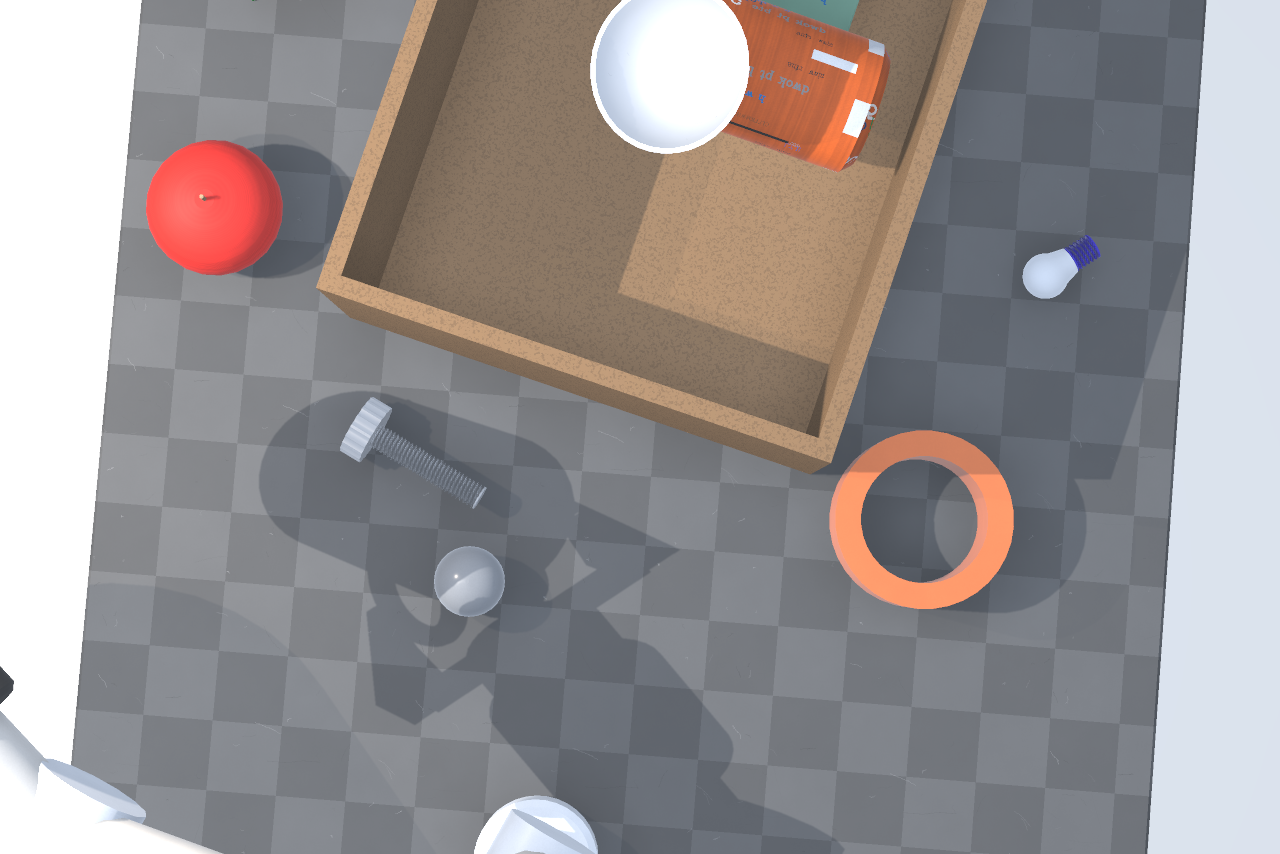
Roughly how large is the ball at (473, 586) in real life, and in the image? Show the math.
Actual size ≈ 4.1 cm
Opposite edges: (444, 557), (493, 606)
Size in the image = √((493 − 444)² + (606 − 557)²) = 69 px
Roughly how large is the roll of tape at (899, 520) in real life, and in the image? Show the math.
Actual size ≈ 10.9 cm
Opposite edges: (830, 520), (1013, 520)
Size in the image = 1013 − 830 = 183 px
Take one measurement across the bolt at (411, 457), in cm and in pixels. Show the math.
Actual size ≈ 8.9 cm
Opposite edges: (353, 422), (480, 498)
Size in the image = √((480 − 353)² + (498 − 422)²) = 148 px
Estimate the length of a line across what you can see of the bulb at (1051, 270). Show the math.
Actual size ≈ 5.1 cm
Opposite edges: (1029, 291), (1088, 236)
Size in the image = √((1088 − 1029)² + (291 − 236)²) = 81 px
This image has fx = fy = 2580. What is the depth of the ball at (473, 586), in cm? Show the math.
Depth = focal length × actual size / size in the image = 2580 × 4.1 / 69 = 153.3 cm
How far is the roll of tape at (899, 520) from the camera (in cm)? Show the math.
Depth = focal length × actual size / size in the image = 2580 × 10.9 / 183 = 153.7 cm
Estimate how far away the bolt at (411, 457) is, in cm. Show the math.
Depth = focal length × actual size / size in the image = 2580 × 8.9 / 148 = 155.1 cm
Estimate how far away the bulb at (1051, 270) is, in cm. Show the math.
Depth = focal length × actual size / size in the image = 2580 × 5.1 / 81 = 162.4 cm
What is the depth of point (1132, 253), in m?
1.595
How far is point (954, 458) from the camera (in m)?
1.540
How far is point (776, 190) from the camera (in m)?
1.594
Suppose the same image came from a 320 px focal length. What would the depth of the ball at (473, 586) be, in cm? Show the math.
Depth = focal length × actual size / size in the image = 320 × 4.1 / 69 = 19.0 cm
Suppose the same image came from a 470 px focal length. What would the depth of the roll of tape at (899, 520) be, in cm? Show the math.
Depth = focal length × actual size / size in the image = 470 × 10.9 / 183 = 28.0 cm
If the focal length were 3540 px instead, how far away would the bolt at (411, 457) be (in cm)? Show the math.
Depth = focal length × actual size / size in the image = 3540 × 8.9 / 148 = 212.9 cm
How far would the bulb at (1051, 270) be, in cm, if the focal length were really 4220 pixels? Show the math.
Depth = focal length × actual size / size in the image = 4220 × 5.1 / 81 = 265.7 cm
